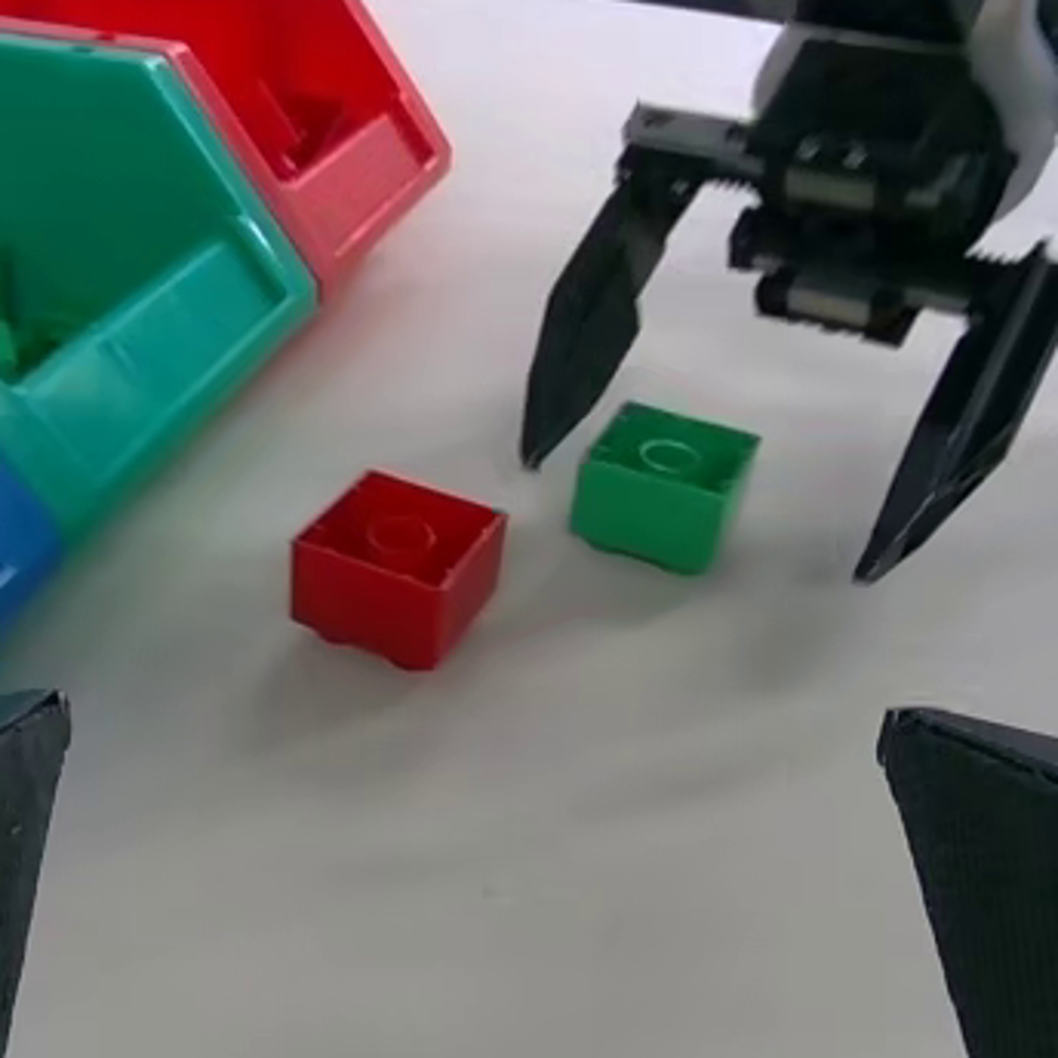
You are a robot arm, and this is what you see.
Q1. Scanning the photo from right to left, which object comes up first: the red block seen at (398, 570) or the green block seen at (656, 493)?
A1. the green block

Q2. Someone told to hand over the right one of the green block seen at (656, 493) and the red block seen at (398, 570), as seen in this photo, gives the green block seen at (656, 493). Was that wrong?
A2. no

